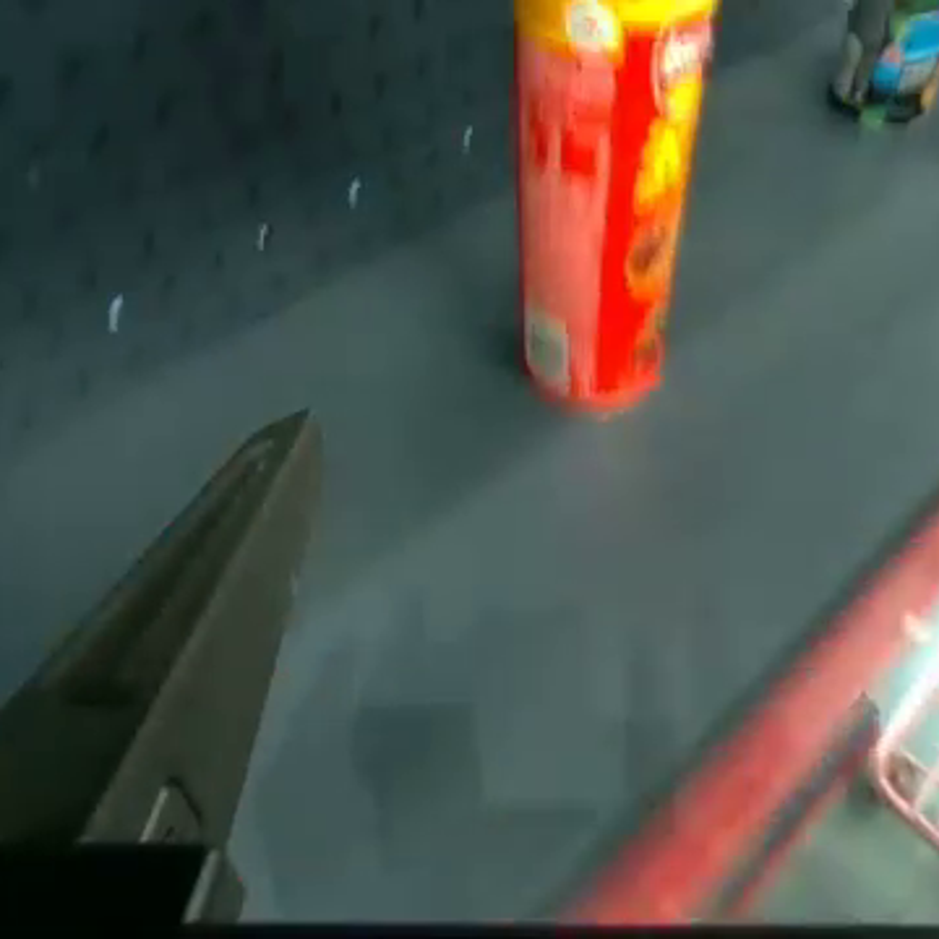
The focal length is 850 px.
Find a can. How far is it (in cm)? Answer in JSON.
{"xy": [611, 53], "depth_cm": 26.0}
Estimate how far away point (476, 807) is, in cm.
27.3
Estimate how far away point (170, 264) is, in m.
0.363
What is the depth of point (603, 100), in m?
0.272
